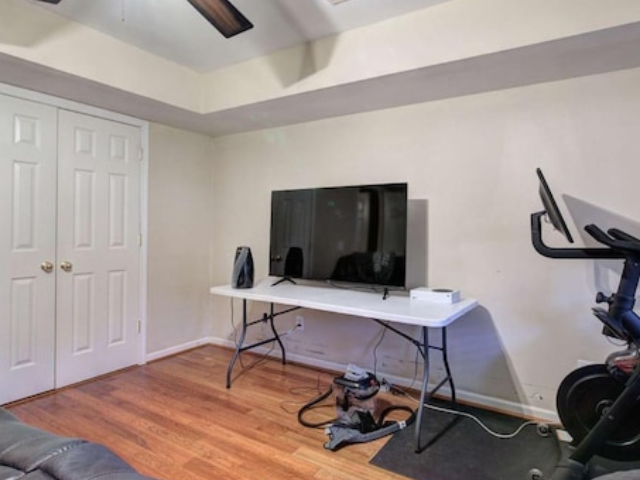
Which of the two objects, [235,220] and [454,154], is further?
[235,220]

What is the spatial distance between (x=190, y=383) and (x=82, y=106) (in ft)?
7.50

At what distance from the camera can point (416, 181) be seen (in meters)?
2.78

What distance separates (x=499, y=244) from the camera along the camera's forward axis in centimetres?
245

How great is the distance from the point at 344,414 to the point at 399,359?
0.72 m

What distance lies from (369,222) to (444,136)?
2.70 feet

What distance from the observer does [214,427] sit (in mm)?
2384

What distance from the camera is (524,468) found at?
1858 mm

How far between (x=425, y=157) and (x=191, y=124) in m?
2.18

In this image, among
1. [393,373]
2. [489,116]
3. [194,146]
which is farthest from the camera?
[194,146]

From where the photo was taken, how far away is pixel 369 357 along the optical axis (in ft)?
9.94

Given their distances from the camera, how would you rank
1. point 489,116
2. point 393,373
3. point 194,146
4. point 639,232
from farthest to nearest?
point 194,146 → point 393,373 → point 489,116 → point 639,232

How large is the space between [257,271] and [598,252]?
276 cm

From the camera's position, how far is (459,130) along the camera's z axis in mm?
2578

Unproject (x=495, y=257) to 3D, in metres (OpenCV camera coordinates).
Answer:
(1.19, 0.12, 2.47)

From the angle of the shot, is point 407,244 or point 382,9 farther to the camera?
point 407,244

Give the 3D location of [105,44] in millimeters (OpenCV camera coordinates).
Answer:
(-1412, -1303, 2603)

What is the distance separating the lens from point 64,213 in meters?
3.00

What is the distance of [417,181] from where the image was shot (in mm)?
2772

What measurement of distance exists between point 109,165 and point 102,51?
95cm

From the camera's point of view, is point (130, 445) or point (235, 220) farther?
point (235, 220)

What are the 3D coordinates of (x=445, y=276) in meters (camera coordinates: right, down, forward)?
(0.91, 0.26, 2.67)

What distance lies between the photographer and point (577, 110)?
2.17 meters
